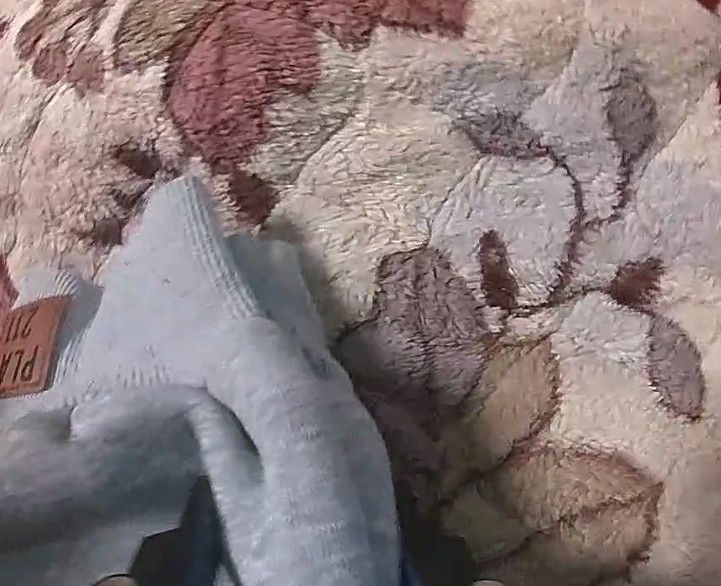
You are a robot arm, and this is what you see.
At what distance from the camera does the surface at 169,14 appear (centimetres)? 15.6 cm
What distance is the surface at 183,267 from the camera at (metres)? 0.127 m
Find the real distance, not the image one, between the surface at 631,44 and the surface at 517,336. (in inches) 4.2 in
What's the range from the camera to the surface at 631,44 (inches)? 5.5 in
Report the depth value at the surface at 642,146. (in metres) 0.149 m
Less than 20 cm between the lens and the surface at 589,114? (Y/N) Y
